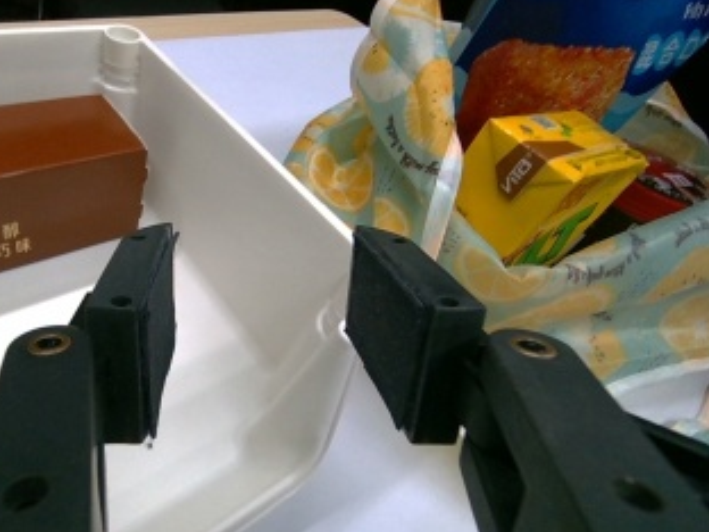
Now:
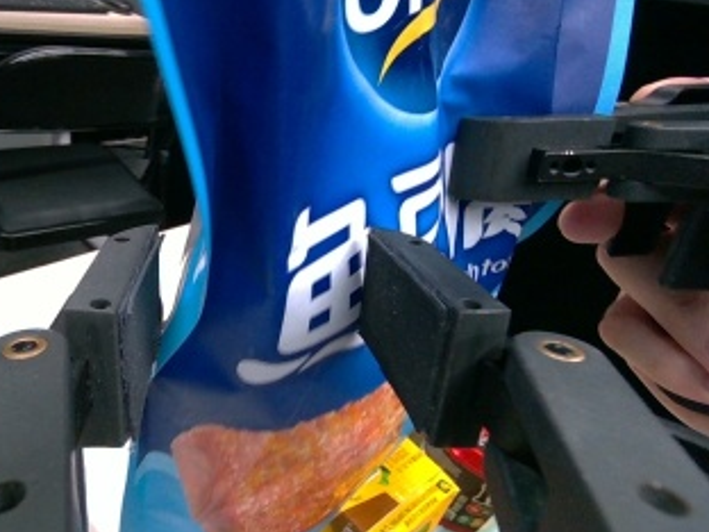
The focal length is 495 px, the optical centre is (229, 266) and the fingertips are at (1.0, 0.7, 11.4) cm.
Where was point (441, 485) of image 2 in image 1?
[630, 153]
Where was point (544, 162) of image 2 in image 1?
out of view
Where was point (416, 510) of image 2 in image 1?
[606, 158]
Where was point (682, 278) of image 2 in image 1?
out of view
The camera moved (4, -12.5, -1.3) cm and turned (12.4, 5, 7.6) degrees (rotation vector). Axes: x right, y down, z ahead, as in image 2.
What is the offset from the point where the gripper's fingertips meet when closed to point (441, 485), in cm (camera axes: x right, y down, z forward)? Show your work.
Same point in image 1: (630, 153)
Lens distortion: small
With the camera's turn undone = (630, 153) rotated by (-12.4, -5, -7.6) degrees = (542, 221)
Disparity in y = 221 − 485 = -264 px
Pixels from centre = 221 − 266 = -45 px
Depth = (focal length × move down − pixels from centre × move ahead) / disparity = (495 × (-12.5) − (-45) × (-1.3)) / (-264) = (-6187.5 − 58.5) / (-264) = -6246 / (-264) = 23.7 cm
Right of the camera ≈ 10.3 cm
Down from the camera ≈ 10.6 cm
From the fingertips = (right, down, depth) − fingertips = (10.3, 10.6, 23.7) − (1.0, 0.7, 11.4) = (9.3, 9.9, 12.3) cm
Between the fingers? no
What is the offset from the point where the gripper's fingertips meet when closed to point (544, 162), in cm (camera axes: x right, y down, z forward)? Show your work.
Same point in image 1: out of view, so can't triangulate
Depth ≈ 13.5 cm
Right of the camera = (x − centre x) × depth / focal length = (544 − 229) × 13.5 / 495 = 8.6 cm
Down from the camera = (y − centre y) × depth / focal length = (162 − 266) × 13.5 / 495 = -2.8 cm
From the fingertips = (right, down, depth) − fingertips = (8.6, -2.8, 13.5) − (1.0, 0.7, 11.4) = (7.6, -3.5, 2.1) cm
Between the fingers? no
